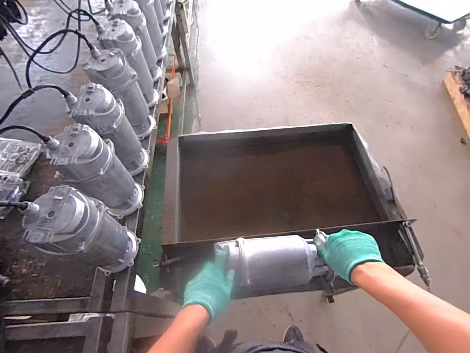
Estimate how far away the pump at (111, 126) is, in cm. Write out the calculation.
Opposite edges: (70, 95), (147, 168)
Physical size ≈ 32.9 cm
Size in the image = √((147 − 70)² + (168 − 95)²) = 106 px
Focal length ≈ 250 px
Depth = focal length × physical size ÷ size in the image = 250 × 32.9 ÷ 106 = 77.6 cm
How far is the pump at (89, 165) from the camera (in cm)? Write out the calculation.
Opposite edges: (64, 129), (126, 216)
Physical size ≈ 30.1 cm
Size in the image = √((126 − 64)² + (216 − 129)²) = 107 px
Depth = focal length × physical size ÷ size in the image = 250 × 30.1 ÷ 107 = 70.3 cm
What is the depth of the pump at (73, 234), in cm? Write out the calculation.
Opposite edges: (21, 212), (138, 246)
Physical size ≈ 30.0 cm
Size in the image = √((138 − 21)² + (246 − 212)²) = 122 px
Depth = focal length × physical size ÷ size in the image = 250 × 30.0 ÷ 122 = 61.5 cm
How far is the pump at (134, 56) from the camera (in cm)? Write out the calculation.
Opposite edges: (103, 25), (159, 97)
Physical size ≈ 34.6 cm
Size in the image = √((159 − 103)² + (97 − 25)²) = 91 px
Depth = focal length × physical size ÷ size in the image = 250 × 34.6 ÷ 91 = 95.1 cm
